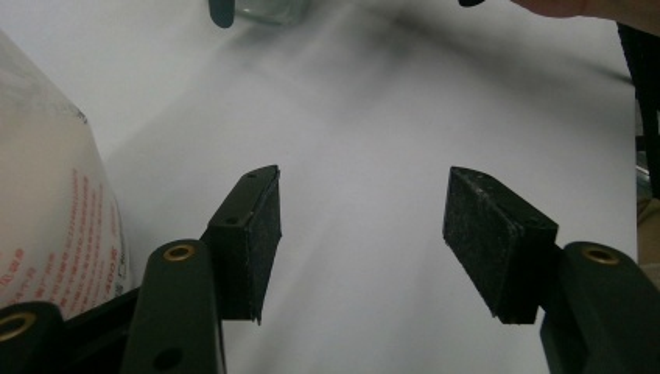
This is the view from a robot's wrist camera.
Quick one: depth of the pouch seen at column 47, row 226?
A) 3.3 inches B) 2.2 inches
A
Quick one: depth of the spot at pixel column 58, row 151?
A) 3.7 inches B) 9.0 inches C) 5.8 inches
A
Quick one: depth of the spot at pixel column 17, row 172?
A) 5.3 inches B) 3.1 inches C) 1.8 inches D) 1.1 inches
B
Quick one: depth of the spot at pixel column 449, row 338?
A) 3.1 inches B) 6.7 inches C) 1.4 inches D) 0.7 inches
B
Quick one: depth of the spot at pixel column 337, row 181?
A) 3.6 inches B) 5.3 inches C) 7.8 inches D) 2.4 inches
C
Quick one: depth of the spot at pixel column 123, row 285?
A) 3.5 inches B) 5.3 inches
B
